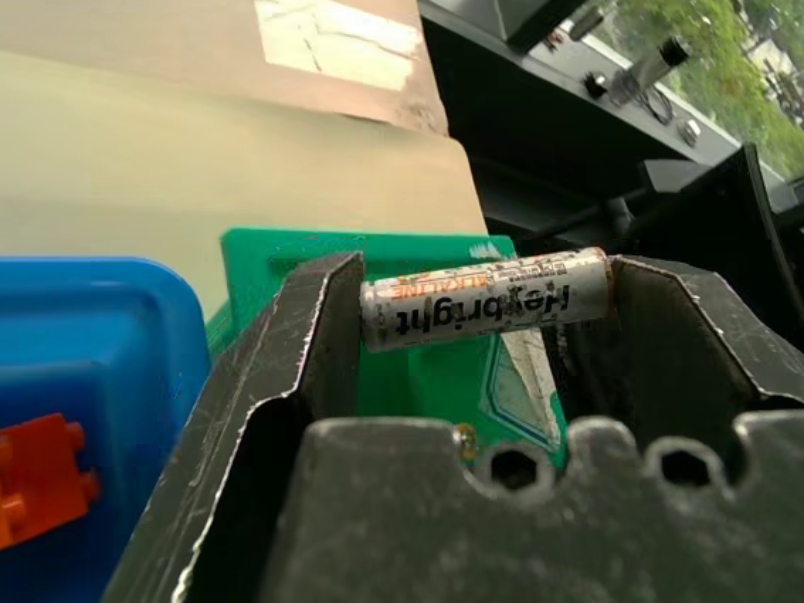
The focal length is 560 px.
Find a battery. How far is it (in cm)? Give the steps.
Pixel: (485, 297)
Opposite edges: (480, 263), (491, 332)
Span in pixels = sqrt((491 - 480)^2 + (332 - 263)^2) = 70 px
Real span ≈ 1.4 cm
Depth = focal length * real span / span in pixels = 560 * 1.4 / 70 = 11.2 cm
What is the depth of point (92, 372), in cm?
15.3
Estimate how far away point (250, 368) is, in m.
0.066
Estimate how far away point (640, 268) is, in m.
0.097
